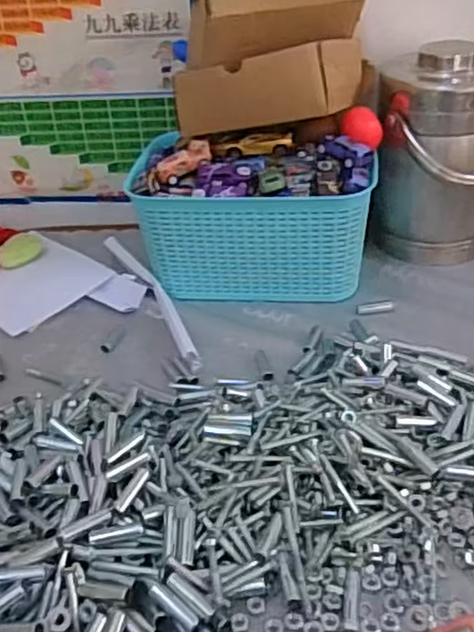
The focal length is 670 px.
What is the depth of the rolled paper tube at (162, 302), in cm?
79.6
